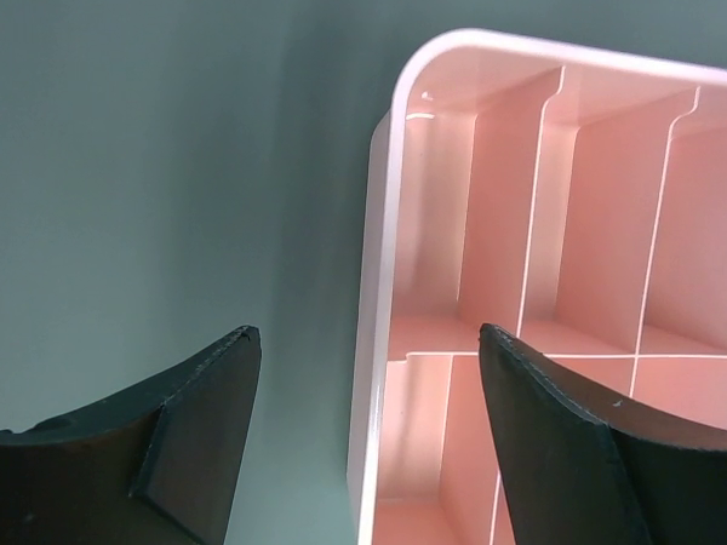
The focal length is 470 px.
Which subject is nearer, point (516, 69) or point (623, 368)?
point (516, 69)

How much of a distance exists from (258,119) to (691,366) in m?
0.250

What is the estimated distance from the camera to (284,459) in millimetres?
257

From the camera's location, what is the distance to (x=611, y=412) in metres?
0.079

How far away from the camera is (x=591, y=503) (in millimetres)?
72

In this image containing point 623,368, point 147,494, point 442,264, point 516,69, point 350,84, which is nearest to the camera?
point 147,494

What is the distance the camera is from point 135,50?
0.708 ft

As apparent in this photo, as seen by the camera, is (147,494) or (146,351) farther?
(146,351)

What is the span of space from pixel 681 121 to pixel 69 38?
0.945 ft

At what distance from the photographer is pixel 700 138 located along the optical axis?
0.240 m

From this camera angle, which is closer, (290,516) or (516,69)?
(516,69)

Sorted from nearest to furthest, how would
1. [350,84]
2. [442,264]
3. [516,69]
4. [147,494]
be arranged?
[147,494] → [516,69] → [350,84] → [442,264]

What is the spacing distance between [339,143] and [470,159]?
0.069 m

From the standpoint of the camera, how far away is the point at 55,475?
0.178ft

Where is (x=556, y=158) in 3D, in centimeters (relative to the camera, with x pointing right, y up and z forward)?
(10.5, 6.2, 25.6)

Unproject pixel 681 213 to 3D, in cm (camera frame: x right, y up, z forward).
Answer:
(16.9, 3.1, 24.9)

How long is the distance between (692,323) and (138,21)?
1.014 feet

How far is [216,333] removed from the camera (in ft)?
0.789

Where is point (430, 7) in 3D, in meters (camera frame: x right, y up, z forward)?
(0.034, 0.132, 0.236)

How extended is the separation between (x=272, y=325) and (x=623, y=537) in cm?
19.8

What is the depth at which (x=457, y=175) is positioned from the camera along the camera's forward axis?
0.819 ft

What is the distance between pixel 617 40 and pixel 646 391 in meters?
0.193

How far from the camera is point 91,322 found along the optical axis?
22.9cm
